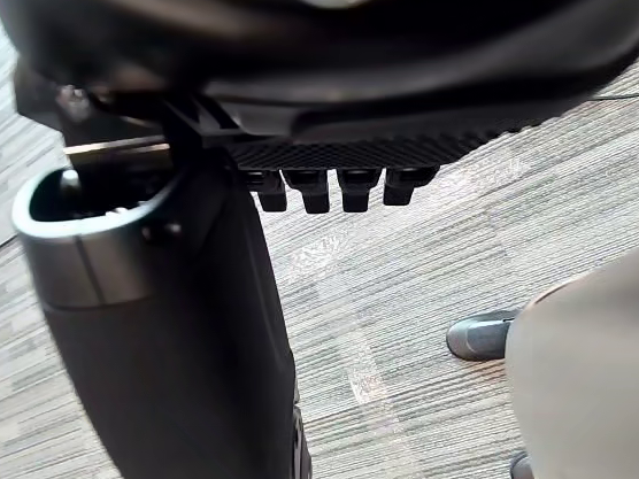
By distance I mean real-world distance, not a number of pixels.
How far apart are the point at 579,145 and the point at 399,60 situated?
0.630 metres

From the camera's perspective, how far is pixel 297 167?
7.6 centimetres

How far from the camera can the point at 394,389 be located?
551 mm

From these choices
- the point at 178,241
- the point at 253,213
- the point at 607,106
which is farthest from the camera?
the point at 607,106

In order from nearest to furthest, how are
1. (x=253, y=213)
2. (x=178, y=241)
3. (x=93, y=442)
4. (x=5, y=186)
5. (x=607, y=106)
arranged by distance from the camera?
(x=178, y=241), (x=253, y=213), (x=607, y=106), (x=93, y=442), (x=5, y=186)

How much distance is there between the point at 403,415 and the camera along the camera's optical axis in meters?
0.541

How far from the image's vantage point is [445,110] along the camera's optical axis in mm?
52

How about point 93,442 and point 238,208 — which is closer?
point 238,208

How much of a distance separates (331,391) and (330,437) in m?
0.074

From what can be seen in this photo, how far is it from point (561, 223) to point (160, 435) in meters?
0.607

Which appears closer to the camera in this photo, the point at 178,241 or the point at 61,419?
the point at 178,241

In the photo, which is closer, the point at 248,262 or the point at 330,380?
the point at 248,262

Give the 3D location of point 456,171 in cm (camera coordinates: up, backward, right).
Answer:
(11.1, -57.7, 22.6)

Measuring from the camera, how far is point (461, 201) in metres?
0.568

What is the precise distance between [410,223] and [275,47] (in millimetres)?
567

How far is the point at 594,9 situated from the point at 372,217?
22.49 inches

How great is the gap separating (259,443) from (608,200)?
626mm

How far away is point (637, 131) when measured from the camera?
0.508m

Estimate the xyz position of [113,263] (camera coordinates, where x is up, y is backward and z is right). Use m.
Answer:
(-0.003, -0.041, -0.025)

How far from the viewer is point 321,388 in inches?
23.20

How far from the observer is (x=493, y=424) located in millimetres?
501

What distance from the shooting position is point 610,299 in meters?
0.178

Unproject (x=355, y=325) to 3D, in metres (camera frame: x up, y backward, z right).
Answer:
(-0.148, -0.587, 0.061)
